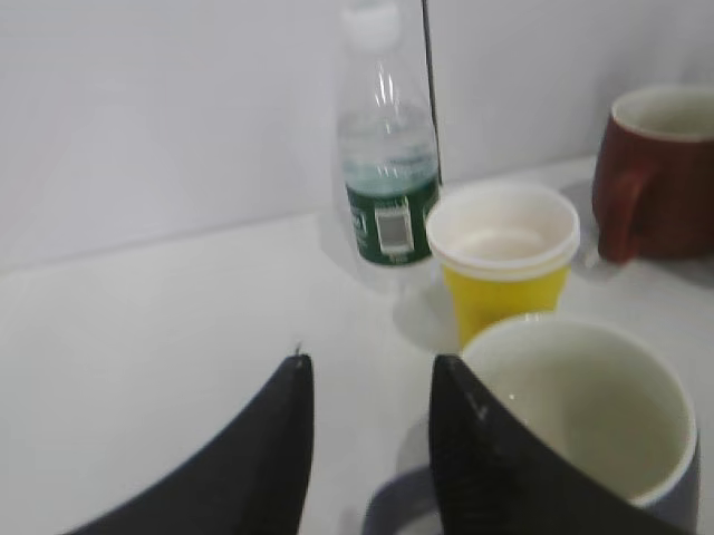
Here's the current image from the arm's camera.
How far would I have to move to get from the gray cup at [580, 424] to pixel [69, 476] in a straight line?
about 25.0 centimeters
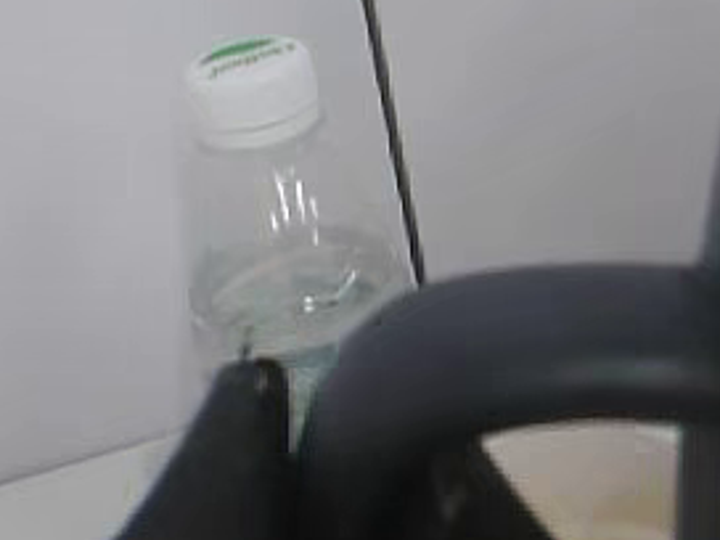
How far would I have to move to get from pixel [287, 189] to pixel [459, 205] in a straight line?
about 12.9 centimeters
